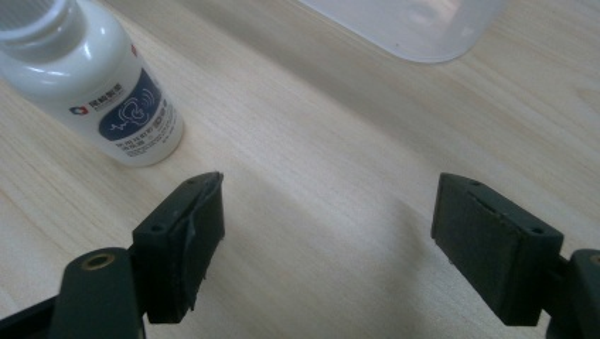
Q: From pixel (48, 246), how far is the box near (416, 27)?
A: 17.6 centimetres
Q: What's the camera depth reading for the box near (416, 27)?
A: 14.8 centimetres
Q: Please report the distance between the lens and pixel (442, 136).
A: 12.7 centimetres
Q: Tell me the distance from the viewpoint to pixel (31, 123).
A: 12.1 centimetres
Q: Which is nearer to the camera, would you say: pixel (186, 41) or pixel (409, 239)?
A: pixel (409, 239)
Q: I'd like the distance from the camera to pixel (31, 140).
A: 11.8 centimetres
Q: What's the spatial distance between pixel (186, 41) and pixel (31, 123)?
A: 7.0 centimetres
